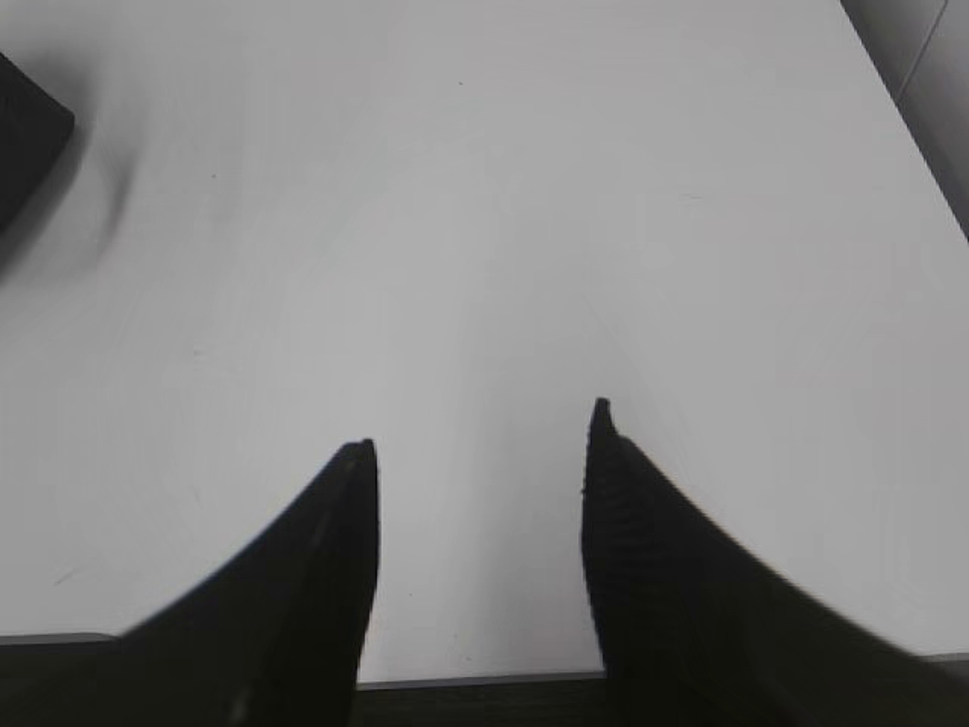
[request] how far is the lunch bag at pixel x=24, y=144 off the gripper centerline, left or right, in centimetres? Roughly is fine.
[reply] Should be 26 centimetres to the left.
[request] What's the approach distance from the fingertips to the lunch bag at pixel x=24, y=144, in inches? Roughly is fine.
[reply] Estimated 14 inches.
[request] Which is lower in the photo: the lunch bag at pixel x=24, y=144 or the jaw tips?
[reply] In the photo, the jaw tips appear lower than the lunch bag at pixel x=24, y=144.
